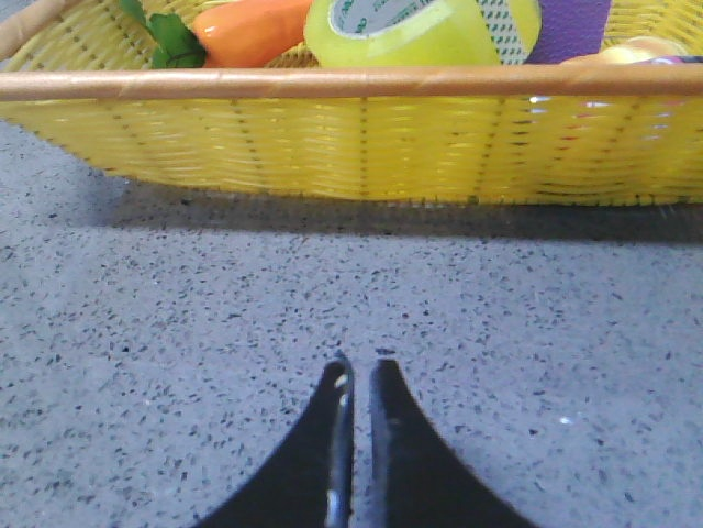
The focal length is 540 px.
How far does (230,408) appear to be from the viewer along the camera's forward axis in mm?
167

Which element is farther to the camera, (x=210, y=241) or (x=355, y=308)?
(x=210, y=241)

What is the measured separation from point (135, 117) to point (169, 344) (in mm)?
83

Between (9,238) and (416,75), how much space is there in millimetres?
185

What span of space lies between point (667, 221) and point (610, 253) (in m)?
0.04

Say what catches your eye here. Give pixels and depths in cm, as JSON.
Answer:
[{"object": "tape", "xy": [412, 26], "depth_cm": 23.4}, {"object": "carrot", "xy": [247, 26], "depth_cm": 32.9}]

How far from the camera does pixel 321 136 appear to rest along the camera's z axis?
0.20 metres

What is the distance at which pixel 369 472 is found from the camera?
0.355 ft

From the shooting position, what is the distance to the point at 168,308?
19.9 cm

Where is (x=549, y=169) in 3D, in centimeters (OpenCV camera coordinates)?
(7.6, -3.2, 21.1)

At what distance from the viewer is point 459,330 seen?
0.19 meters

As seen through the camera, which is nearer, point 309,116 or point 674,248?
point 309,116

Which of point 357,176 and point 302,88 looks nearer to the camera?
point 302,88

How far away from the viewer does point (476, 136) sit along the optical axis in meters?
0.20

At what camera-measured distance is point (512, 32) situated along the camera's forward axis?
24.5cm

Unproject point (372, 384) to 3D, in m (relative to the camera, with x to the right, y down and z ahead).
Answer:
(0.003, 0.026, 0.108)

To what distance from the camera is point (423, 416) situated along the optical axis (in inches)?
3.53

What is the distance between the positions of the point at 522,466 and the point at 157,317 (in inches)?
5.18
